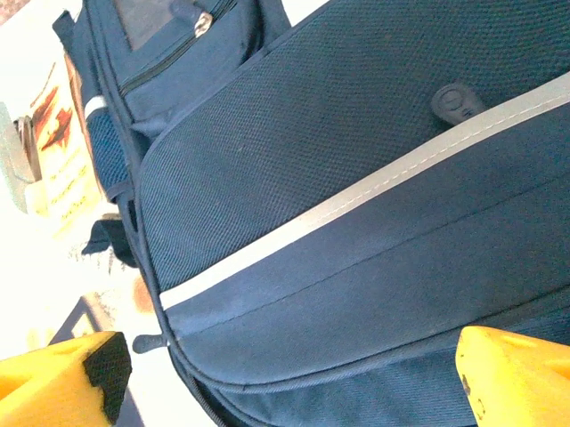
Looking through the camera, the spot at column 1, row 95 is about 0.478m away.
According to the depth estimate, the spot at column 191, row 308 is 0.177m from the camera.
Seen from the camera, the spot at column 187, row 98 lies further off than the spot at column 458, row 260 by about 0.092m.
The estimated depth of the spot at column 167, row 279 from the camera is 0.194m.
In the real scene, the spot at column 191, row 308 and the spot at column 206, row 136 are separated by 0.093m, point to point.
